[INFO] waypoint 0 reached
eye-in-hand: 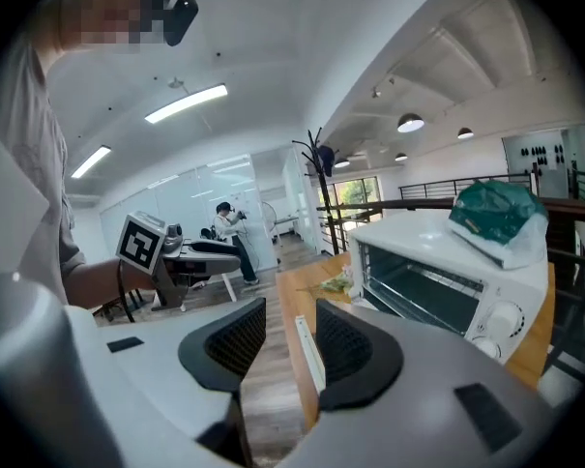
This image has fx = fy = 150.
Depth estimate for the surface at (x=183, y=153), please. About 2.24 m.
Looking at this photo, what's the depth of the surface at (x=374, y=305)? About 0.39 m.
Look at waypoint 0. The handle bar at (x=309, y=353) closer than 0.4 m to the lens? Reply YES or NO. YES.
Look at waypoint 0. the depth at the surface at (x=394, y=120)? About 3.41 m.
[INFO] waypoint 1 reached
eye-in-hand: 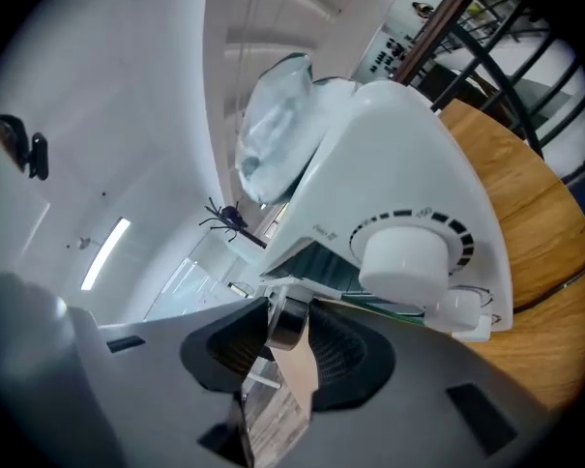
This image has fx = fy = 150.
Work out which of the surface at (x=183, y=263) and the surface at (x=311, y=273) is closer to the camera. The surface at (x=311, y=273).
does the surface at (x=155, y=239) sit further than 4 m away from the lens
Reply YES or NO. NO.
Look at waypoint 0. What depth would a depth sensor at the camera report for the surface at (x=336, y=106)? About 1.29 m.
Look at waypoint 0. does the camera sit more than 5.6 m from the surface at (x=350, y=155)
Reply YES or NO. NO.
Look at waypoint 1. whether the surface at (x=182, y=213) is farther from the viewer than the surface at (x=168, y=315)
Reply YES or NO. YES.
